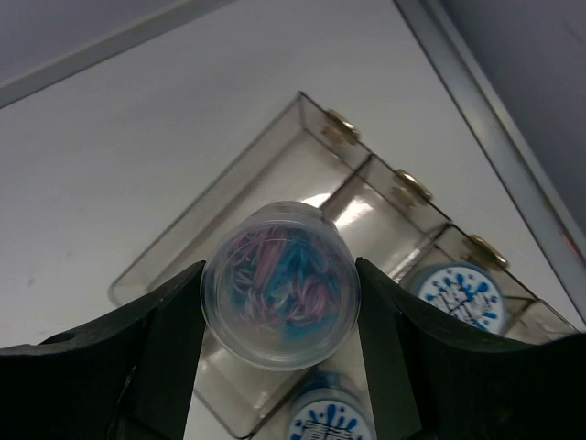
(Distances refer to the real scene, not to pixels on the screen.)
A straight line from the spot at pixel (551, 244) to the spot at pixel (249, 333) would be three hundred eight millimetres long.
The estimated depth of the spot at pixel (551, 244) from the camera is three hundred twenty-one millimetres.
The camera depth at the spot at pixel (249, 333) is one hundred forty millimetres.
In the depth comparison of the spot at pixel (553, 256) and the spot at pixel (97, 79), the closer one is the spot at pixel (553, 256).
Looking at the spot at pixel (286, 349) and the spot at pixel (168, 247), the one further back is the spot at pixel (168, 247).
